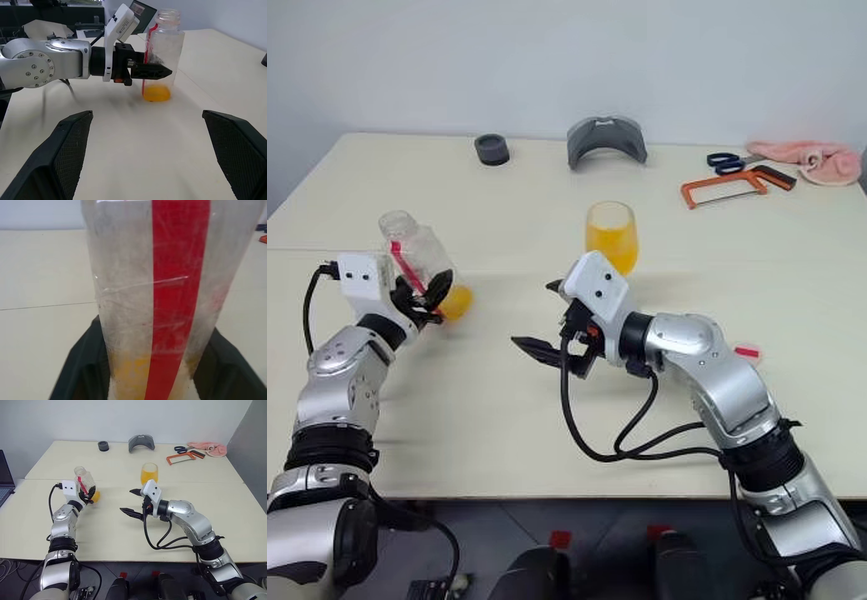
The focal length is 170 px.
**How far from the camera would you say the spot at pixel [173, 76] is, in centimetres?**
Approx. 30.2 cm

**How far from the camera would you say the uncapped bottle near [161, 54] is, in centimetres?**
Approx. 26.5 cm

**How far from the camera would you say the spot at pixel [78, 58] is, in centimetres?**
Approx. 25.4 cm

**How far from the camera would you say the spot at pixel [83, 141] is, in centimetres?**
Approx. 8.7 cm

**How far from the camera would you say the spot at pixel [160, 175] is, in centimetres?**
Approx. 20.6 cm

